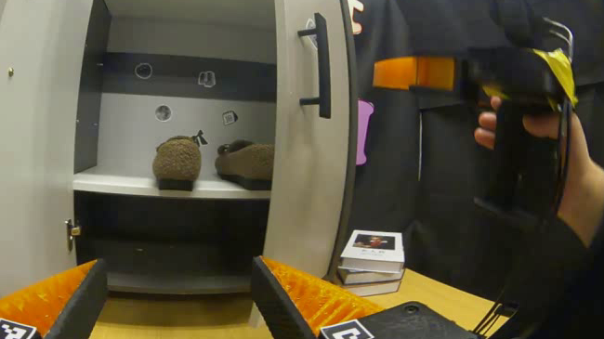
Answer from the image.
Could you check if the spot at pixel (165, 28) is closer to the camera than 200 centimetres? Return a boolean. true
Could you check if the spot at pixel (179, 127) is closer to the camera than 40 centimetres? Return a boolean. false
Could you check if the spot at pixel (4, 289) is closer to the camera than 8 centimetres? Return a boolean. false
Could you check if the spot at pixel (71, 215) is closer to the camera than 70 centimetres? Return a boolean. true
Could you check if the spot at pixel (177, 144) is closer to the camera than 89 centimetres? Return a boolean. true
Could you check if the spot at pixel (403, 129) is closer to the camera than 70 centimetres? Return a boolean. false
